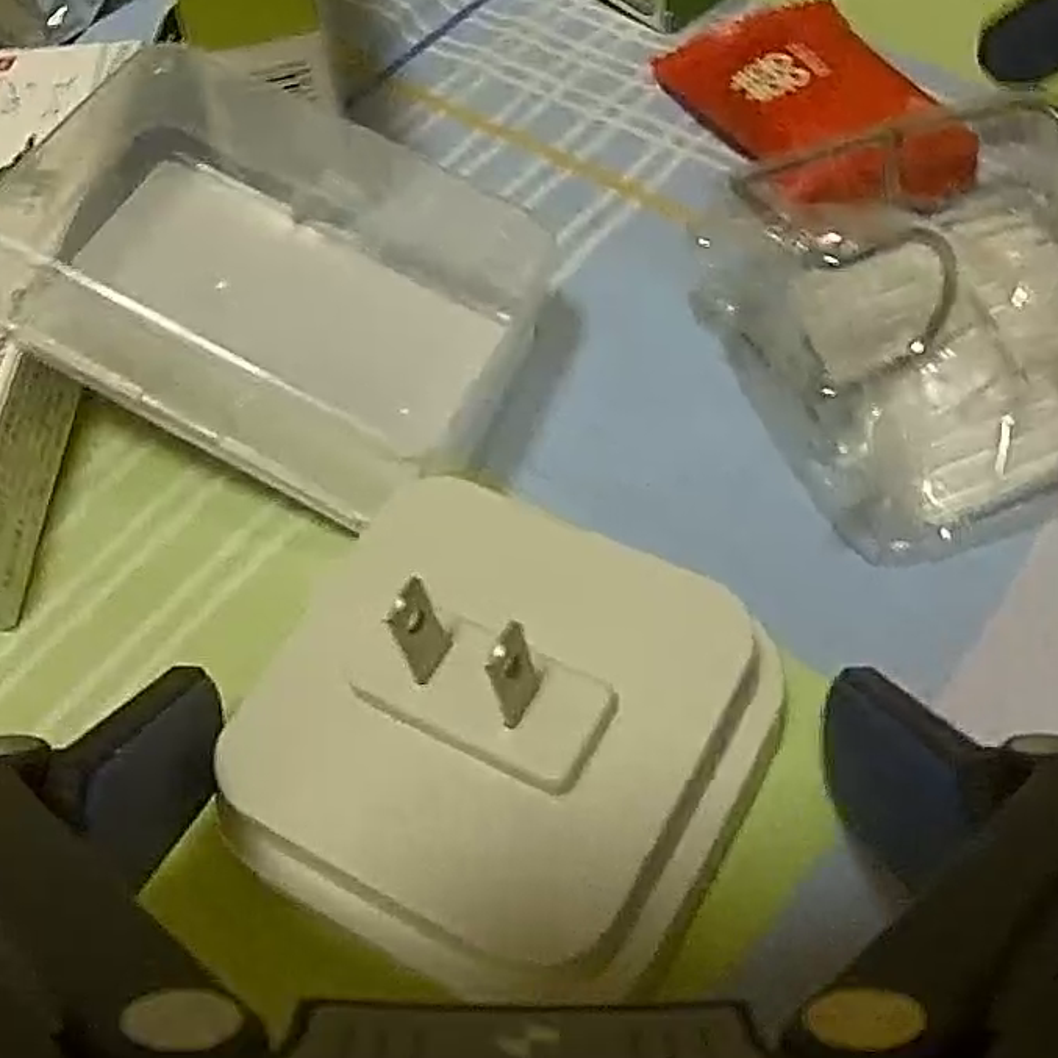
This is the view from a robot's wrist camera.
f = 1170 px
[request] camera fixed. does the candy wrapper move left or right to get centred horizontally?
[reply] left
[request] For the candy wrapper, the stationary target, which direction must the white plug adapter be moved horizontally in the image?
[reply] right
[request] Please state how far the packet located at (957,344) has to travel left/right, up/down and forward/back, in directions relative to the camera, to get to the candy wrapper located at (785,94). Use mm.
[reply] 22 millimetres to the left, 49 millimetres up and 30 millimetres forward
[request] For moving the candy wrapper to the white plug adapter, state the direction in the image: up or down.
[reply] down
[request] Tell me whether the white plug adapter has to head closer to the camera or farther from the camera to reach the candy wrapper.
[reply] farther
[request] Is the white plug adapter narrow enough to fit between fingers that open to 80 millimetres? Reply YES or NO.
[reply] YES
